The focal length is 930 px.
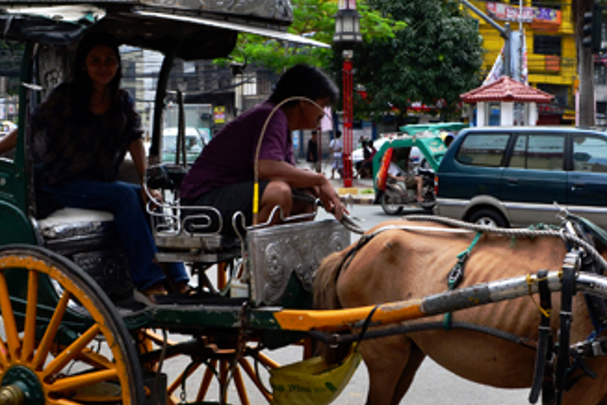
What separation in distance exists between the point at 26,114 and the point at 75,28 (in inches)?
25.6

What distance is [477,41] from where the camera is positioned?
35070mm

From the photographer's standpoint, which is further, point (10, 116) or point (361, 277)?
point (10, 116)

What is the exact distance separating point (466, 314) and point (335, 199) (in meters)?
1.08

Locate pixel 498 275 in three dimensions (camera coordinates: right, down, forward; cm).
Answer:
(83, 31, 388)

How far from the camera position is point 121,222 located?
4.69 meters

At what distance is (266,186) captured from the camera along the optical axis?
15.0 ft

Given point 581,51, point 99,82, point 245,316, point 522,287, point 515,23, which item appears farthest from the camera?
point 515,23

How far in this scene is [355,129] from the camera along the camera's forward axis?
43375mm

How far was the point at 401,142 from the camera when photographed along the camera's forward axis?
829 inches

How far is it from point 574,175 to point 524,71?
1434 centimetres

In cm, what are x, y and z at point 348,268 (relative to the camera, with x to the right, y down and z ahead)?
(21, 31, 437)

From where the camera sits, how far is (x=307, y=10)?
90.9 ft

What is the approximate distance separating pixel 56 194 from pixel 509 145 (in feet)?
36.0

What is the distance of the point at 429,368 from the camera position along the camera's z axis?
7.24 m

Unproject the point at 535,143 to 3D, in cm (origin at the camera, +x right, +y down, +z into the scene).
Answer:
(367, -92, 1454)

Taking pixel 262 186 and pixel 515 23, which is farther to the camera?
pixel 515 23

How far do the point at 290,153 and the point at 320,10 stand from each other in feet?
77.0

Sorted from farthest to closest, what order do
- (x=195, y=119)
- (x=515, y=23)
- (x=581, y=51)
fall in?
1. (x=515, y=23)
2. (x=581, y=51)
3. (x=195, y=119)

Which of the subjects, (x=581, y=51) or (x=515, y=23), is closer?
(x=581, y=51)

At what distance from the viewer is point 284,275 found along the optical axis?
14.5 ft

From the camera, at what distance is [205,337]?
469cm

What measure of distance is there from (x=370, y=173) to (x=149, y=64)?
25.7 metres
